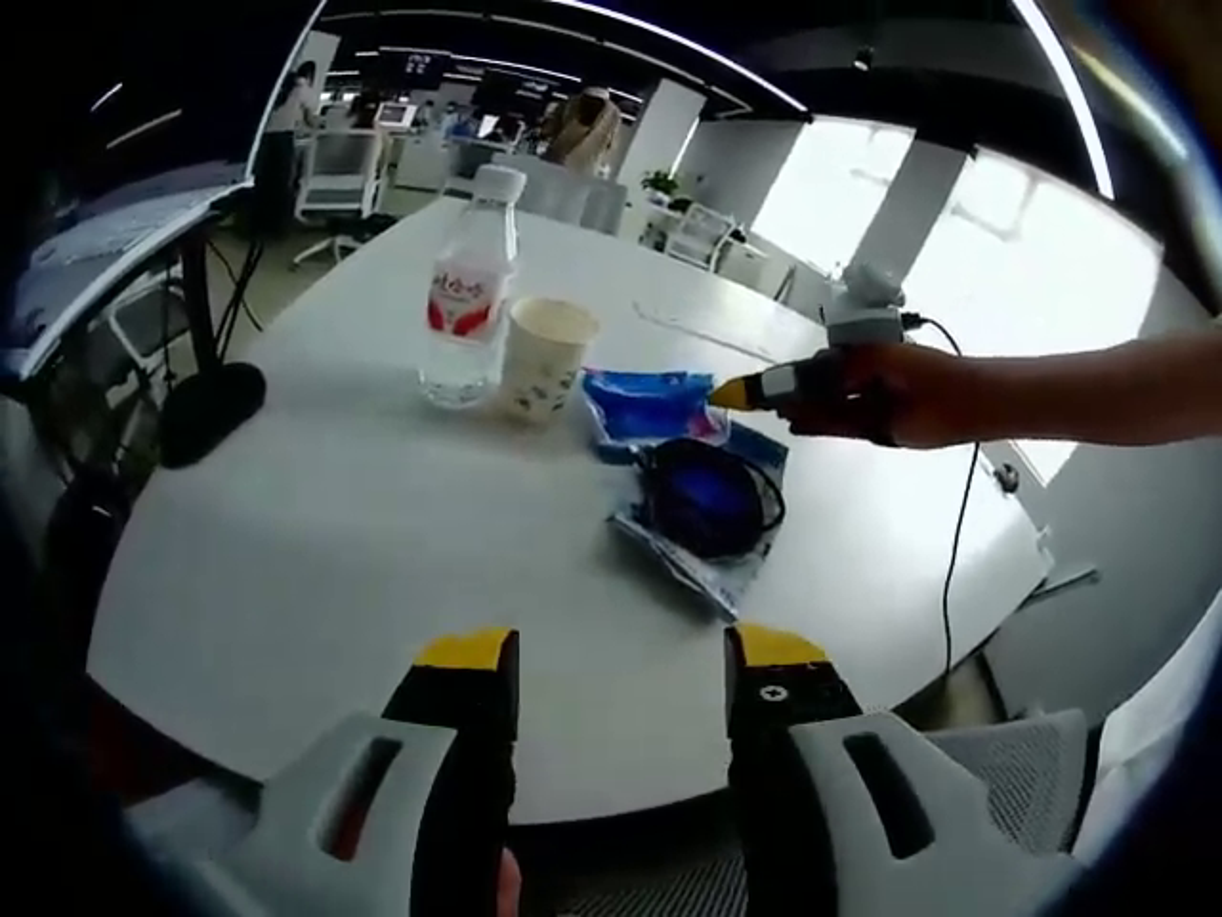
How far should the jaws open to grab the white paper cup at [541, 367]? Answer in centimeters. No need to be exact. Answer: 5cm.
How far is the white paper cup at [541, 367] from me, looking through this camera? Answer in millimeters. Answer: 262mm.
